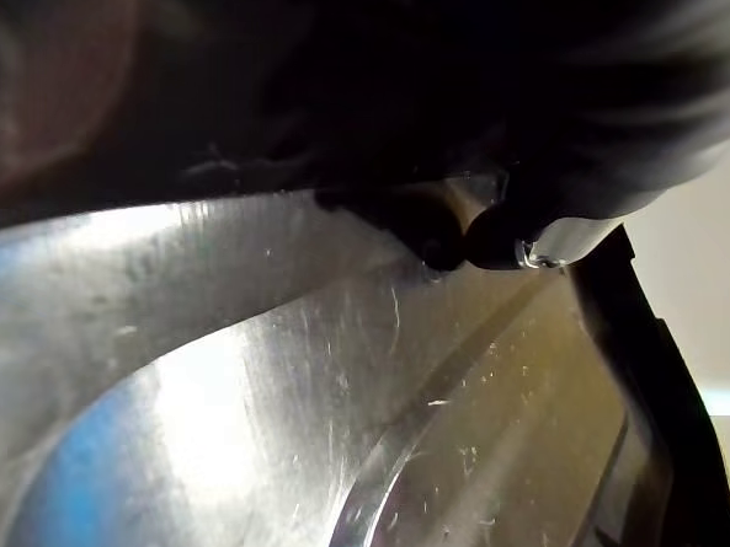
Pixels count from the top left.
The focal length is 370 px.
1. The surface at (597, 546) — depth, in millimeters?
152
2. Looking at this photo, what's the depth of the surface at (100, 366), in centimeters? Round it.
7
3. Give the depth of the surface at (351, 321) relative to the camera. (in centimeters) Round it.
10
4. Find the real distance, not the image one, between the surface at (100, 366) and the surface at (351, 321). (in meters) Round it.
0.06
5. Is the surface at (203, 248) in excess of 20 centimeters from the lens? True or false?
false
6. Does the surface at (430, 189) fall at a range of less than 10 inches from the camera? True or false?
true
